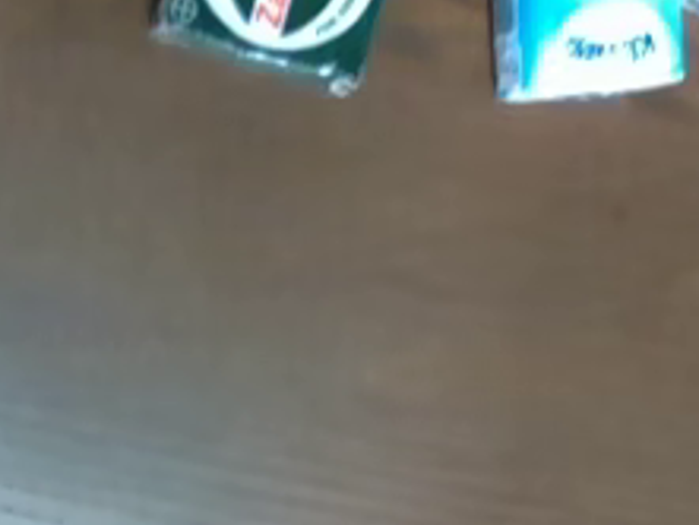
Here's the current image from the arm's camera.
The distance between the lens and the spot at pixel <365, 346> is 34.6 centimetres.
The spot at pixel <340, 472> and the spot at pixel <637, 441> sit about 10.7 centimetres from each other.
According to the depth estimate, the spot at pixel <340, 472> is 34.8 centimetres from the camera.
